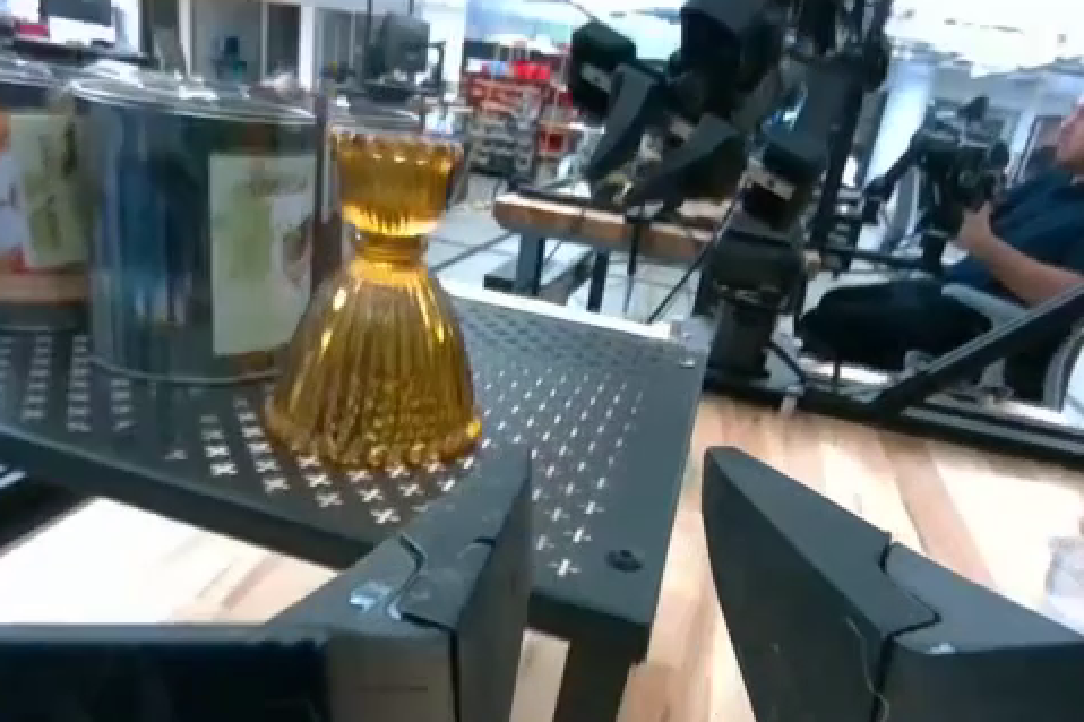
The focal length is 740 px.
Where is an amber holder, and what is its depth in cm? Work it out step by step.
Location: (374, 315)
Endpoints: (373, 134), (373, 471)
Span in the image = 471 − 134 = 337 px
Physical span ≈ 9.4 cm
Distance from the camera = focal length × physical span ÷ span in the image = 740 × 9.4 ÷ 337 = 20.6 cm
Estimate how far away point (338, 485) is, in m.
0.20
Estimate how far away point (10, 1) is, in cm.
327.3
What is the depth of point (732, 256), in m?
0.68
